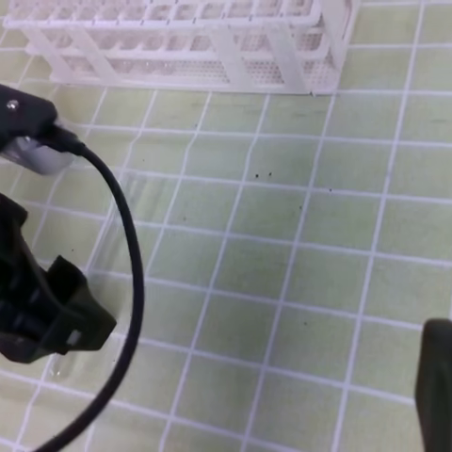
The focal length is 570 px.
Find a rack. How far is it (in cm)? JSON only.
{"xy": [184, 38], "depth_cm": 39.3}
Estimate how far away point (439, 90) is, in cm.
37.3
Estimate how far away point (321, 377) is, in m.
0.32
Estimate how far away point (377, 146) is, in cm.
36.9
